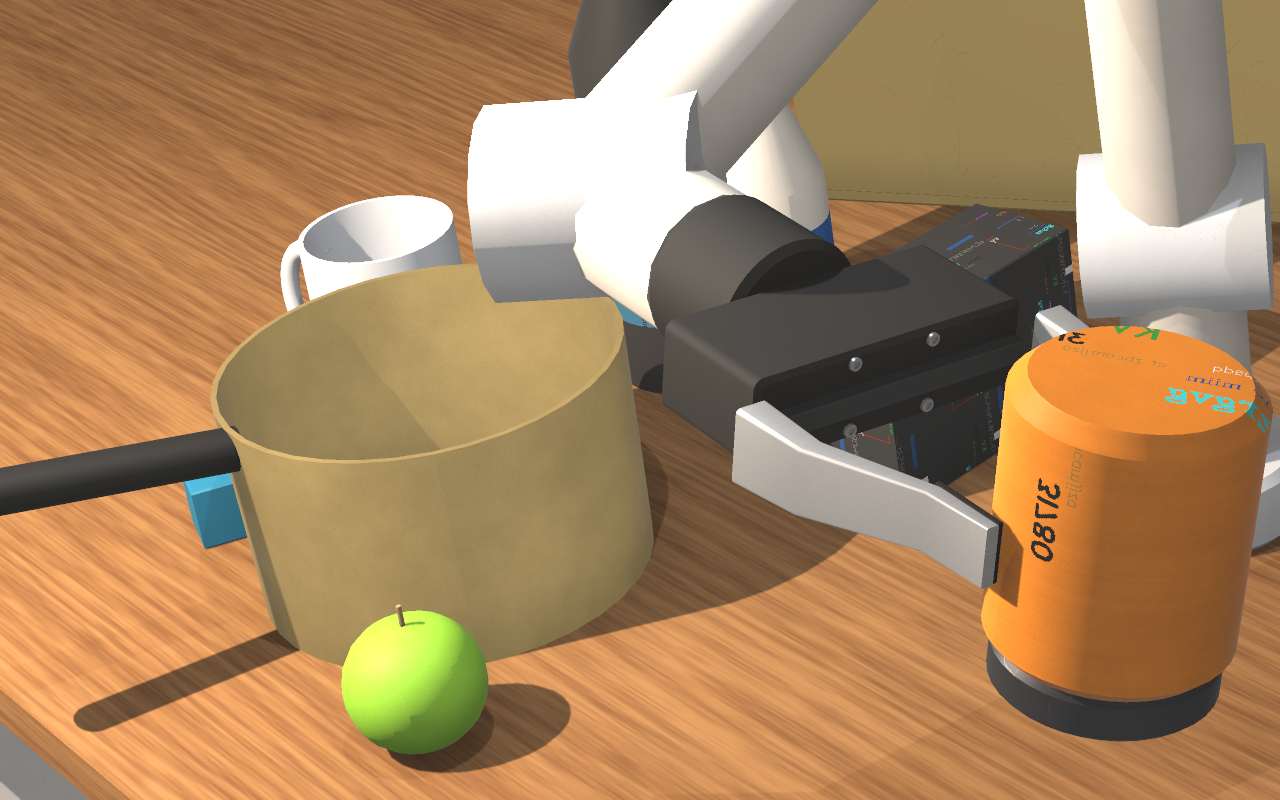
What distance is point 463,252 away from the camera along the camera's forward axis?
6.265ft

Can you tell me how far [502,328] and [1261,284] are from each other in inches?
15.79

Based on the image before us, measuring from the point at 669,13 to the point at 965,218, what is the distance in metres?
0.444

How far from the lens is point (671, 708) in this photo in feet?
4.739

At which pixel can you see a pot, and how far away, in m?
(422, 521), 1.462 m

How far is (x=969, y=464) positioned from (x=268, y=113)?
733 mm

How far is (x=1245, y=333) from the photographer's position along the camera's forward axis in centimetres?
146.7

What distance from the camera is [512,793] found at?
1.405m

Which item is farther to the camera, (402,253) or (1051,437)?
(402,253)

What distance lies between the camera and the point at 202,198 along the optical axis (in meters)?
2.042

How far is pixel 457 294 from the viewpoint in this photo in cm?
162.5

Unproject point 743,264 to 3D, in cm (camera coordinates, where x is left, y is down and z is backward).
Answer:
(-3.6, -4.7, -111.1)

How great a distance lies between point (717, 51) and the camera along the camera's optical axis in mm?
1193

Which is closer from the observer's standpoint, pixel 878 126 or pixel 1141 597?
pixel 1141 597

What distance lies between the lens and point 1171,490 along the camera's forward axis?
0.957 m

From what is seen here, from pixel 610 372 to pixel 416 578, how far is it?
131 millimetres

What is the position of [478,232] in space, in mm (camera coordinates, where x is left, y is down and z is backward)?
(59, -62, -1184)

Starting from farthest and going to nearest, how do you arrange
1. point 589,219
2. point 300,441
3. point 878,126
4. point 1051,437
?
1. point 878,126
2. point 300,441
3. point 589,219
4. point 1051,437
